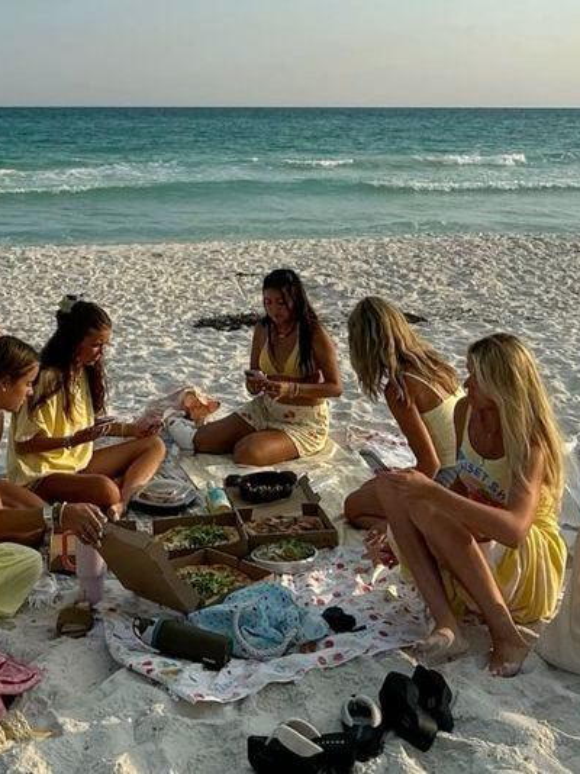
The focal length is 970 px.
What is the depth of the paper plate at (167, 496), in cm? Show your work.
Opposite edges: (131, 500), (198, 499)
Actual span: about 36.4 cm
Span in the image = sqrt((198 - 131)^2 + (500 - 499)^2) = 67 px
Distance = focal length * actual span / span in the image = 970 * 36.4 / 67 = 527.0 cm
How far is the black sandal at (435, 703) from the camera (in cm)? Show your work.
Opposite edges: (423, 665), (444, 732)
Actual span: about 23.6 cm
Span in the image = sqrt((444 - 423)^2 + (732 - 665)^2) = 70 px
Distance = focal length * actual span / span in the image = 970 * 23.6 / 70 = 327.0 cm
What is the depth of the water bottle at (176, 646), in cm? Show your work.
Opposite edges: (132, 625), (231, 654)
Actual span: about 38.7 cm
Span in the image = sqrt((231 - 132)^2 + (654 - 625)^2) = 103 px
Distance = focal length * actual span / span in the image = 970 * 38.7 / 103 = 364.5 cm
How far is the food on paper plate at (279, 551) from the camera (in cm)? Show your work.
Opposite edges: (251, 551), (317, 551)
Actual span: about 30.8 cm
Span in the image = 317 - 251 = 66 px
Distance = focal length * actual span / span in the image = 970 * 30.8 / 66 = 452.7 cm
